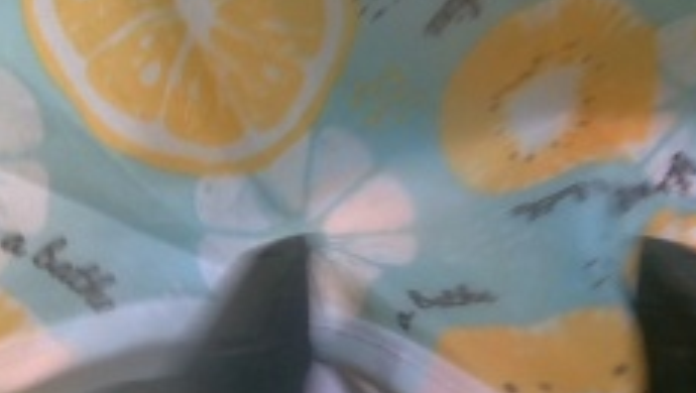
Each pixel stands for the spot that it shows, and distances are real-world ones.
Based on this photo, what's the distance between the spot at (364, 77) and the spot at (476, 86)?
15mm
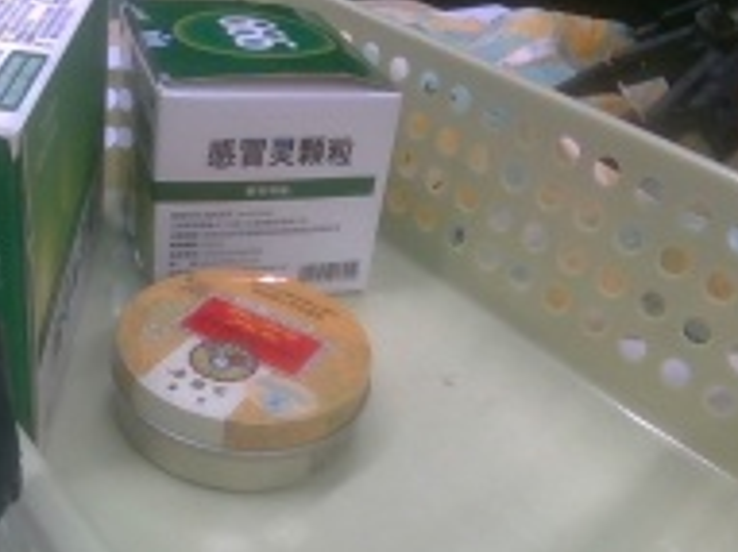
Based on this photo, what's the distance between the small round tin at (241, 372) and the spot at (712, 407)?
138mm
